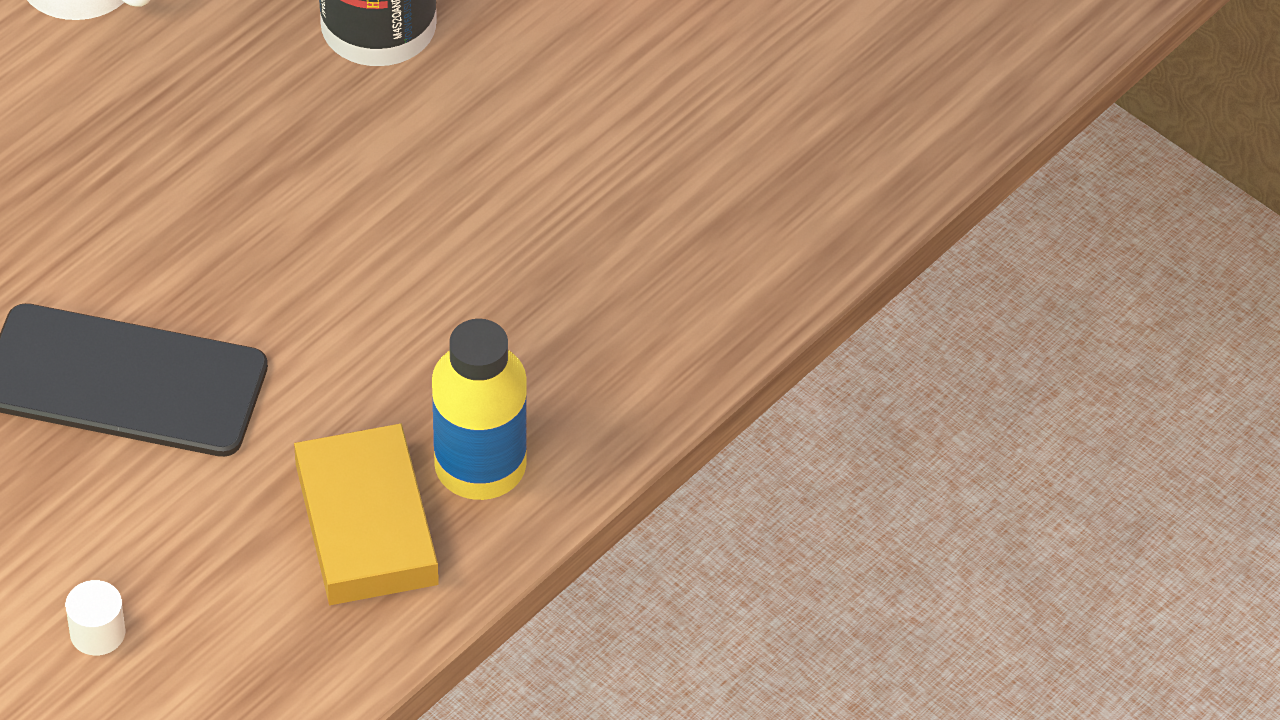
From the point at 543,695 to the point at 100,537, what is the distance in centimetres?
96.7

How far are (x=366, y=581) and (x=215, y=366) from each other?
16.7 cm

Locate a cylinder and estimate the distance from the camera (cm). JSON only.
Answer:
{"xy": [95, 617], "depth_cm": 223.7}

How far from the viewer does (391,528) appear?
2280 mm

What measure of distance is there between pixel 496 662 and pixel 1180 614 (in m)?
0.511

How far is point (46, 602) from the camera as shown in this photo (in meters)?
2.274

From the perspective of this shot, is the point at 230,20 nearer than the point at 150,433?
No

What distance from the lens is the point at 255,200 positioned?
2.434 m

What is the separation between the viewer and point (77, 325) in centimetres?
237.0

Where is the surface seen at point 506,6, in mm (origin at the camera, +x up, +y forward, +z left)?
(202, 2522, 76)

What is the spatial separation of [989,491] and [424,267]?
1024 millimetres

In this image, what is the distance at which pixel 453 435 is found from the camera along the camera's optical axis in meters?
2.277

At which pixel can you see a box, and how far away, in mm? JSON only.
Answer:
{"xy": [366, 514], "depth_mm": 2285}

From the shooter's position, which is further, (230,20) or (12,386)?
(230,20)

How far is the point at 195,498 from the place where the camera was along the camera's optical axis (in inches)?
91.12

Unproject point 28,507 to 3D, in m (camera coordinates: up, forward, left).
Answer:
(-0.077, 2.309, 0.320)

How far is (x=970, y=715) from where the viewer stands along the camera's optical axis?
322.7cm

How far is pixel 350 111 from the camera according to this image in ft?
8.115
